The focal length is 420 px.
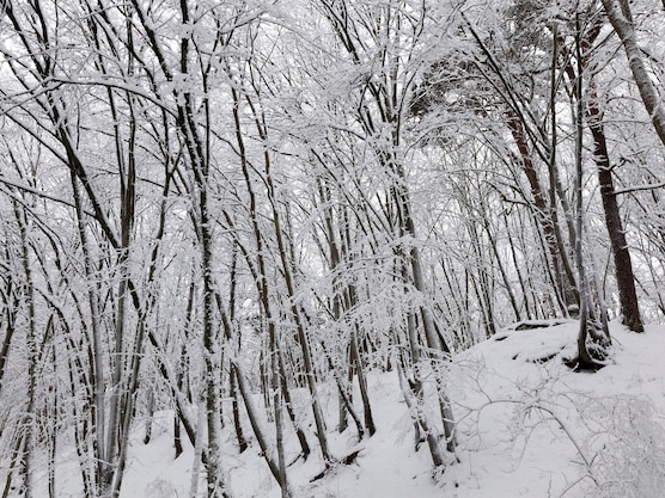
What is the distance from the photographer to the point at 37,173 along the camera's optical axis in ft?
25.6

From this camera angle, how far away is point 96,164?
656 centimetres

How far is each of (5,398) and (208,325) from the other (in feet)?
34.2

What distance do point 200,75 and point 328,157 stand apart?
9.49 ft

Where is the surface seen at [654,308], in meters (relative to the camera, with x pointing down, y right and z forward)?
(2.38, 12.79, 16.49)

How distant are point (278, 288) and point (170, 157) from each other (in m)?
3.94

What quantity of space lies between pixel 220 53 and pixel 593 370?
646cm

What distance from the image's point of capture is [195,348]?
5.56m

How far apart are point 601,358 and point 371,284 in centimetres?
370

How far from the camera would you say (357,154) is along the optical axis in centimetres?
706

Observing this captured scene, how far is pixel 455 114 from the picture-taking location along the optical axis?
600 centimetres

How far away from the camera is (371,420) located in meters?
8.58

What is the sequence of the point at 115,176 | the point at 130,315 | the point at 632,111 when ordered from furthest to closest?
the point at 130,315
the point at 632,111
the point at 115,176

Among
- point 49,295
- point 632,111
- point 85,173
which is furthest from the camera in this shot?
point 632,111

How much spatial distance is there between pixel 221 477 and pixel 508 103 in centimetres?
575

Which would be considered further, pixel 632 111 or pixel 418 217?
pixel 632 111

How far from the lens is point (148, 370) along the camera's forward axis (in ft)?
26.6

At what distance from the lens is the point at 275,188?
7.02 metres

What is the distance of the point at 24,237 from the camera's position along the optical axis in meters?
6.89

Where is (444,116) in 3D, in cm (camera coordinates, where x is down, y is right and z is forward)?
(-189, 159, 595)

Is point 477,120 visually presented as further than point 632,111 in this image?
No

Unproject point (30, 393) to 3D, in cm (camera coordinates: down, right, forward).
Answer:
(248, -517, 724)

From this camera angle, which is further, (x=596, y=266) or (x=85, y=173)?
(x=596, y=266)
